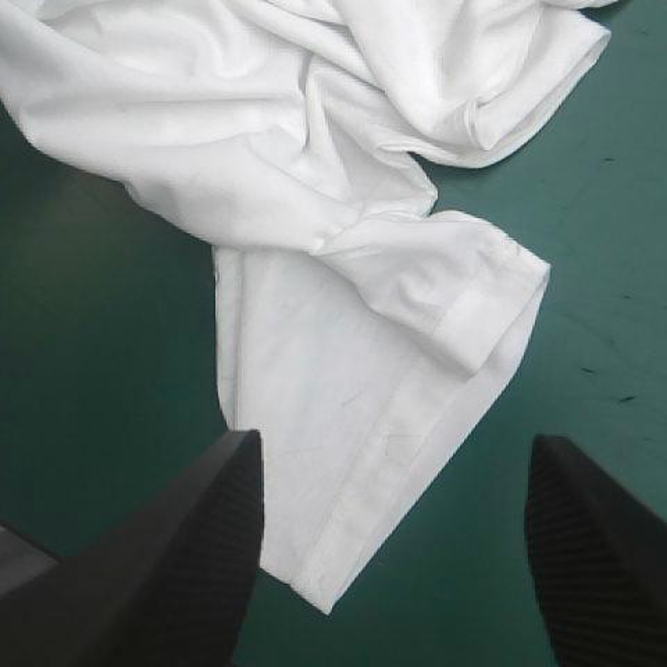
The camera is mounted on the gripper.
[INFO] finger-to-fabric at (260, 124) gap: 21.7 cm
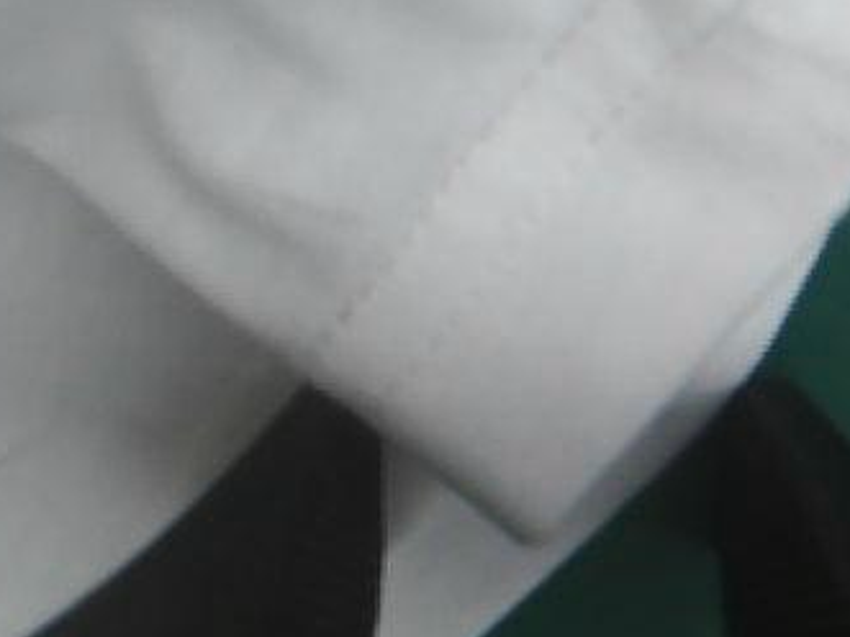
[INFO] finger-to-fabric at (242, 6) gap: 5.8 cm
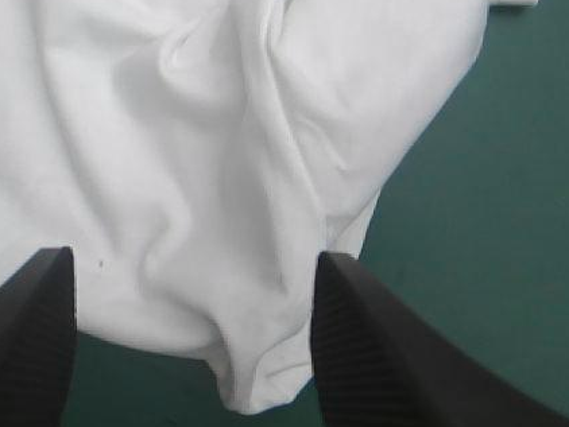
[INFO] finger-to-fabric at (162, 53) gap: 16.0 cm
